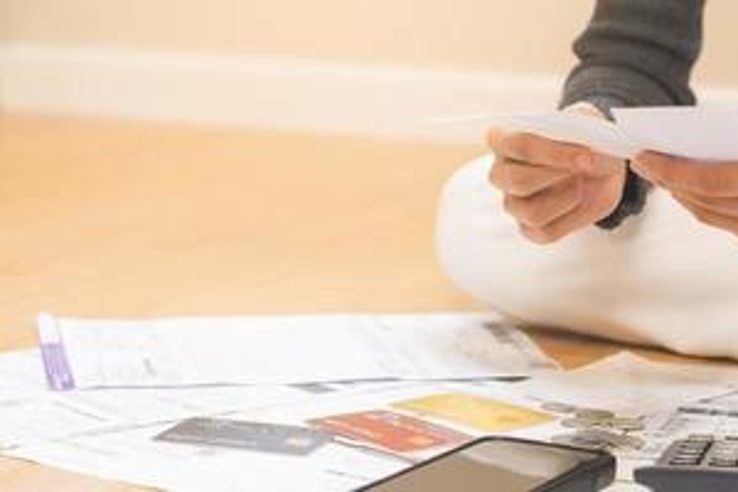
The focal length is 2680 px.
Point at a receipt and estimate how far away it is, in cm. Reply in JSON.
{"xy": [635, 131], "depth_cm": 121.2}
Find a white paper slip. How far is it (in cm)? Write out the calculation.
Location: (281, 350)
Opposite edges: (45, 350), (537, 350)
Size in the image = 537 − 45 = 492 px
True size ≈ 28.0 cm
Depth = focal length × true size / size in the image = 2680 × 28.0 / 492 = 152.5 cm
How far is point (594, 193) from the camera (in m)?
1.437
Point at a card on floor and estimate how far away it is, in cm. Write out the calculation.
Location: (244, 436)
Opposite edges: (158, 434), (328, 441)
Size in the image = √((328 − 158)² + (441 − 434)²) = 170 px
True size ≈ 8.4 cm
Depth = focal length × true size / size in the image = 2680 × 8.4 / 170 = 132.4 cm
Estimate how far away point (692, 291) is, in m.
1.570
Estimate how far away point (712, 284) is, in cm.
156.4
